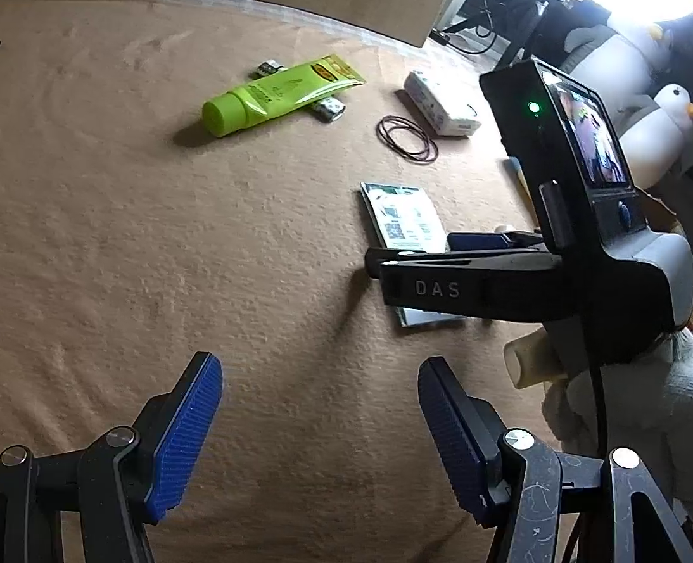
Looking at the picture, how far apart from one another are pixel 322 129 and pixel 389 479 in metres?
0.26

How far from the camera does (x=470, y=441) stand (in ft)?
0.25

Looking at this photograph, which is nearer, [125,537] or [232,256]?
[125,537]

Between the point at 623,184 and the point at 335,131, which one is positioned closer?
the point at 623,184

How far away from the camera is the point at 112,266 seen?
0.19 m

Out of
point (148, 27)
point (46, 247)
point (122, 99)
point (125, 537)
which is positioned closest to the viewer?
point (125, 537)

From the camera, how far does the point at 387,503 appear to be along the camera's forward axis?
0.19 m

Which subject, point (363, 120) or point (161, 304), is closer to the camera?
point (161, 304)

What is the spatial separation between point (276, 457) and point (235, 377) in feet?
0.15

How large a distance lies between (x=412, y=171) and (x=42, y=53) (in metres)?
0.36

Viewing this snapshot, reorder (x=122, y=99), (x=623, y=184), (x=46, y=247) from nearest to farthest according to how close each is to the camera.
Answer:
(x=623, y=184) → (x=46, y=247) → (x=122, y=99)

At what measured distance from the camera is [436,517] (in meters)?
0.19

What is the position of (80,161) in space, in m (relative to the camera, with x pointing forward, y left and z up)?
(0.203, 0.173, 0.077)

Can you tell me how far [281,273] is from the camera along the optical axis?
22.6cm

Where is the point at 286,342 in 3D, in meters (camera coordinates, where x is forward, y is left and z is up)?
(0.209, 0.033, -0.033)

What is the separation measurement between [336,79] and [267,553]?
0.34 m

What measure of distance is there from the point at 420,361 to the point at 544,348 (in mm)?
81

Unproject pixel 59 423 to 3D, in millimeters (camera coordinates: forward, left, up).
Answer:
(142, 136, -72)

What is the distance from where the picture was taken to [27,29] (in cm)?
22.7

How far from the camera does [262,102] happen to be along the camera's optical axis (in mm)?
256

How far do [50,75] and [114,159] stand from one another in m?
0.13

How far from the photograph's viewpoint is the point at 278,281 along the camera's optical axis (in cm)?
22.3

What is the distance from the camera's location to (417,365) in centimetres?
23.3
